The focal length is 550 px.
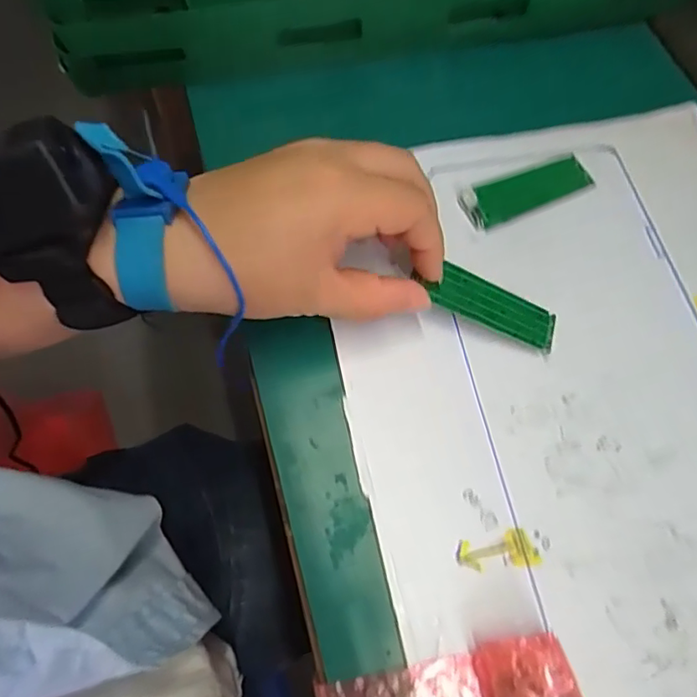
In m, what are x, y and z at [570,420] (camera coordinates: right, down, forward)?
(0.100, 0.033, 0.251)

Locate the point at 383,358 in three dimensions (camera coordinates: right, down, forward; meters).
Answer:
(0.016, 0.005, 0.251)

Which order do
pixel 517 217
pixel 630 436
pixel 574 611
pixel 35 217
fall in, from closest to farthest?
1. pixel 35 217
2. pixel 574 611
3. pixel 630 436
4. pixel 517 217

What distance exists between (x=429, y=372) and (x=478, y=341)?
0.03 metres

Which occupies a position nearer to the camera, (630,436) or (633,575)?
(633,575)

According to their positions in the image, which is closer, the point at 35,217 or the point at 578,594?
the point at 35,217

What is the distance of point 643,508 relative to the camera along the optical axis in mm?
237

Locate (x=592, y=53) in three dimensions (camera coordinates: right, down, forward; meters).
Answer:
(0.163, -0.197, 0.369)

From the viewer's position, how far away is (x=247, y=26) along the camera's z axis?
0.30 m

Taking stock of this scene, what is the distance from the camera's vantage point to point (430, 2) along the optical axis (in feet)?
1.02

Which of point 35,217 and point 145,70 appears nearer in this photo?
point 35,217

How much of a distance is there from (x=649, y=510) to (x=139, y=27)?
341 mm

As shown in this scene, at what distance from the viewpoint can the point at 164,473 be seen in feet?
1.42

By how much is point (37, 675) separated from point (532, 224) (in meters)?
0.28

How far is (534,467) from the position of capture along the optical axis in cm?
24.3

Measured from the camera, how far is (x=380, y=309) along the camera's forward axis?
0.24m

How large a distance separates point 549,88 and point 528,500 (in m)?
0.29

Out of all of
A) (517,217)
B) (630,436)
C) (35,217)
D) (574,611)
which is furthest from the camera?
(517,217)

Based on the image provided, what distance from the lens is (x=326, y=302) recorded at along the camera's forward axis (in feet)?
0.76

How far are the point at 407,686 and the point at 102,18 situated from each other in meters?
0.34

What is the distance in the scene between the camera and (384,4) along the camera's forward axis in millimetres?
308

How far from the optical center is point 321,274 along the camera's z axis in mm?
222
